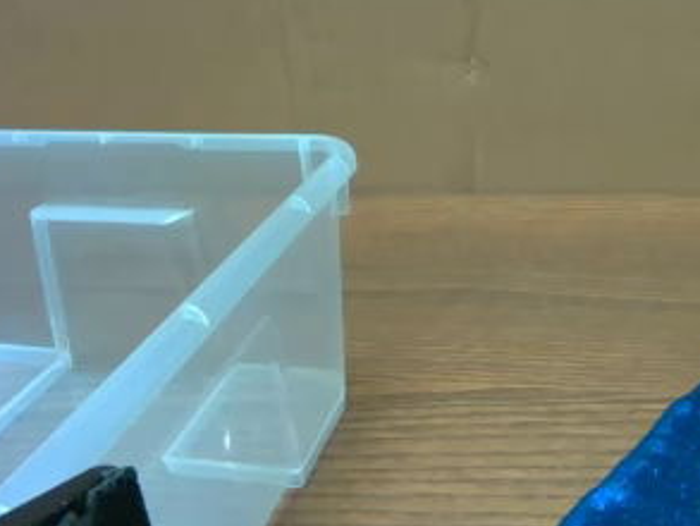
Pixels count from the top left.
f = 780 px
> Estimate the true distance between the point at (206, 266) and the point at (593, 82). Tell me briefly.
That's roughly 333 mm.
> Estimate depth: the point at (438, 154). Tell me briefly.
641 mm from the camera.
> The point at (13, 417) and the point at (256, 130): distance? Tell me briefly.
Around 315 mm.
> distance camera the point at (536, 170)
Tell me briefly.
Looks like 622 mm.
> depth of the point at (502, 508)
Tell me briefly.
Roughly 337 mm.
> How far is the point at (593, 82) beyond the point at (206, 266) as seen from the camera? Tell me briefly.
Around 153 mm, I think.
